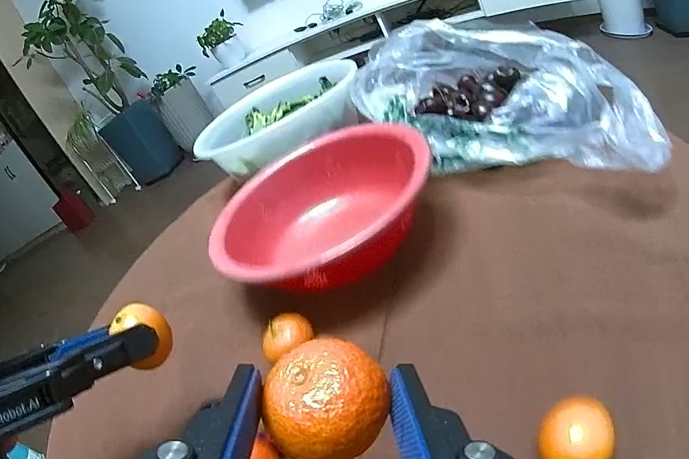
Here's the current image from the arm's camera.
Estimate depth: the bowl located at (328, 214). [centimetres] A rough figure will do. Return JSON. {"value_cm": 39}
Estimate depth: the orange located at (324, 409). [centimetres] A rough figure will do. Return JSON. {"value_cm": 11}
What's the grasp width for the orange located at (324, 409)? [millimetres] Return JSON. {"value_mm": 38}
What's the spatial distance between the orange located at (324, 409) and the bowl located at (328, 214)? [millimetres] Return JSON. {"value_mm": 301}
